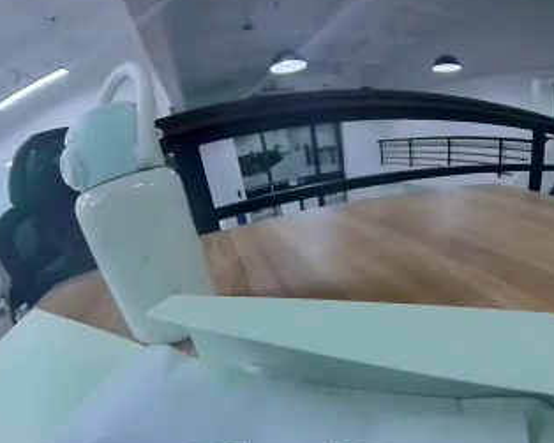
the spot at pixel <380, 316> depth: 10 centimeters
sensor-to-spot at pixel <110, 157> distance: 17 centimeters
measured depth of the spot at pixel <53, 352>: 19 centimeters
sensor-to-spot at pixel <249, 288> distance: 27 centimeters
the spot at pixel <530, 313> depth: 8 centimeters
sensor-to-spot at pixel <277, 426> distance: 11 centimeters
